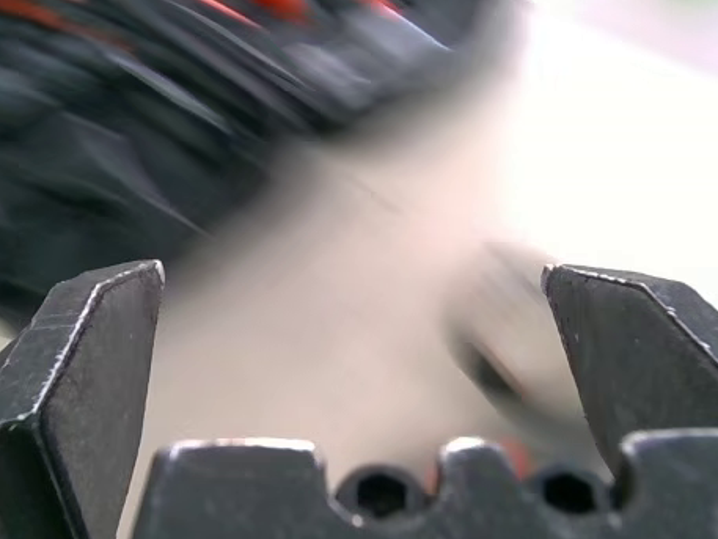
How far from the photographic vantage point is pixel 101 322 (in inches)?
2.88

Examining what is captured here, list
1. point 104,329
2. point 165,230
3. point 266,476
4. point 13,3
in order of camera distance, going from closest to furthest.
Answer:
point 266,476
point 104,329
point 165,230
point 13,3

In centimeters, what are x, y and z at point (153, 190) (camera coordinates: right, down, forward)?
(-7.4, -2.9, 22.1)

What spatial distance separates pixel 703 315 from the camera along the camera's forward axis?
0.247 feet

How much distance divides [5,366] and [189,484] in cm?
2.7

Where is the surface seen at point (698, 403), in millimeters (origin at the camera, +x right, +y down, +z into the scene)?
(36, 14, 70)

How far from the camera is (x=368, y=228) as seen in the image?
22.3 centimetres

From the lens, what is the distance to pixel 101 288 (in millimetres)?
77

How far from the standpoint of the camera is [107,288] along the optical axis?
0.078 m

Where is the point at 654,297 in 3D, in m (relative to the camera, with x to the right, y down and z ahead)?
(0.036, 0.003, 0.078)

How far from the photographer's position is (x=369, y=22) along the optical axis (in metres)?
0.265

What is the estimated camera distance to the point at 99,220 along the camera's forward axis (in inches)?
8.45

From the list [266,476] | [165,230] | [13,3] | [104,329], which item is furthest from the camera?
[13,3]

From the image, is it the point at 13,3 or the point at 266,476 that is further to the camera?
the point at 13,3

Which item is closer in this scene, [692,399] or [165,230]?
[692,399]

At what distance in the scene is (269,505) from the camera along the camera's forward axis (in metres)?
0.050

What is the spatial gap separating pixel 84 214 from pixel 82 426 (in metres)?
0.170

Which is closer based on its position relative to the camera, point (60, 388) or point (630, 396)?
point (60, 388)

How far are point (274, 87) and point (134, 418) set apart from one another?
0.594 feet

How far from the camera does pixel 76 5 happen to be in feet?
0.863

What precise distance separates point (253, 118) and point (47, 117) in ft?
0.267

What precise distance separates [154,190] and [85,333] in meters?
0.163

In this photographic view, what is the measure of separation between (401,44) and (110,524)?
0.231 meters
